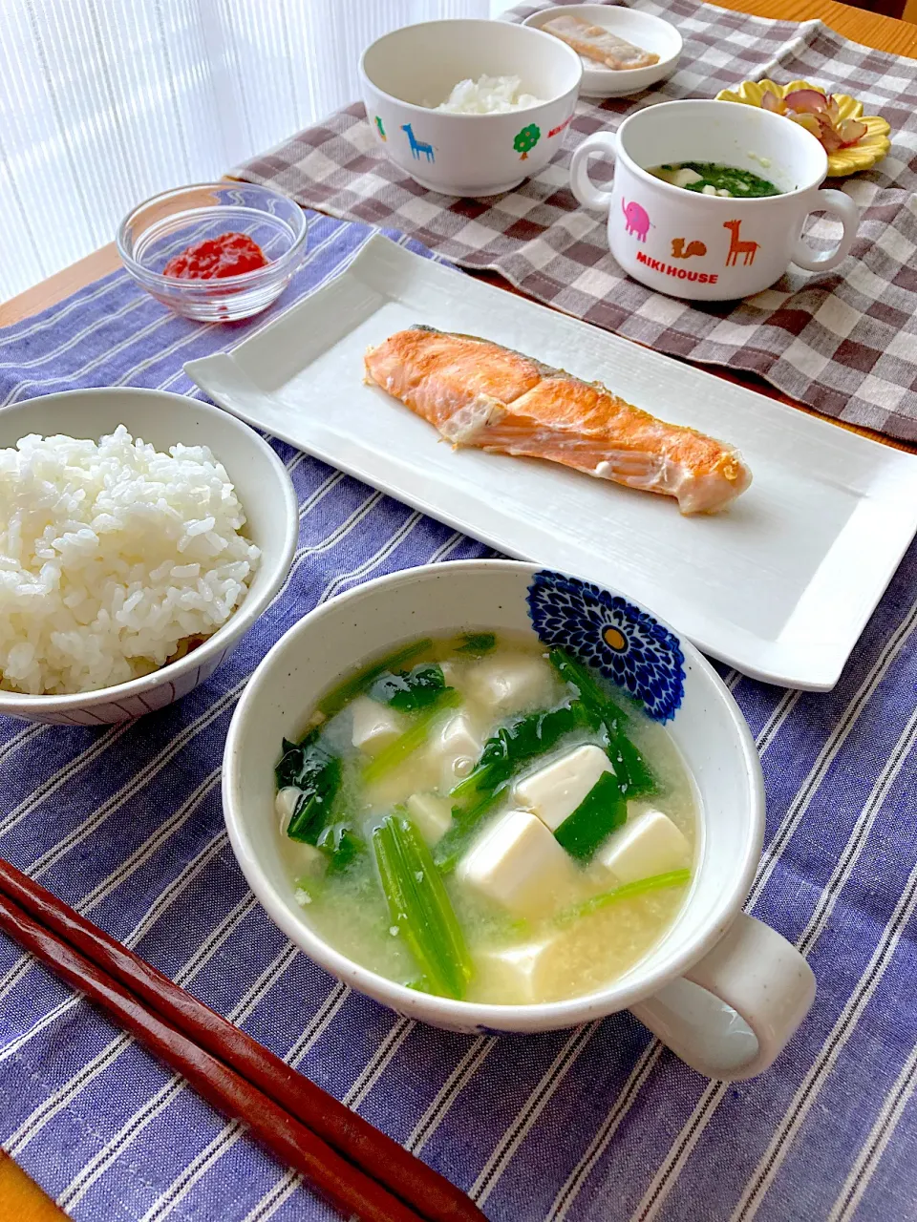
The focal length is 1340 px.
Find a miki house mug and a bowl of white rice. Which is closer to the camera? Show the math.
Miki house mug: at (702, 221), depth ≈ 52.3 cm
Bowl of white rice: at (470, 103), depth ≈ 60.6 cm
Comparison: 52.3 < 60.6
Closer to the camera: miki house mug
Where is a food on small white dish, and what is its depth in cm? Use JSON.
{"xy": [484, 821], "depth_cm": 35.4}
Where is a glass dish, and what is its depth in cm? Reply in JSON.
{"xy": [210, 221], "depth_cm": 58.3}
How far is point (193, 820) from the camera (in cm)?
38.6
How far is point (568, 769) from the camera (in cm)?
35.6
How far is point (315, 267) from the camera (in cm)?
56.7
